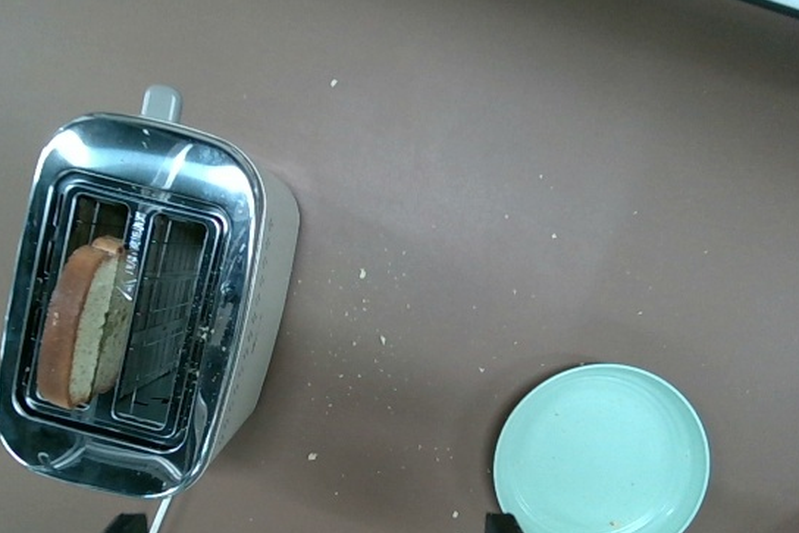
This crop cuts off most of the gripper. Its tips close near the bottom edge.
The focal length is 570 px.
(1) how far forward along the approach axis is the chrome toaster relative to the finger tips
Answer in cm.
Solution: 21.6 centimeters.
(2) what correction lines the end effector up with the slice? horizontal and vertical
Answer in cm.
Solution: Left: 14.6 centimeters, up: 4.1 centimeters.
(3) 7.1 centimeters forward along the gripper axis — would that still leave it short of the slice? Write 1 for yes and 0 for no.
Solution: 1
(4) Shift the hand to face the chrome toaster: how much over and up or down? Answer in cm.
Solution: Left: 13.4 centimeters, up: 4.2 centimeters.
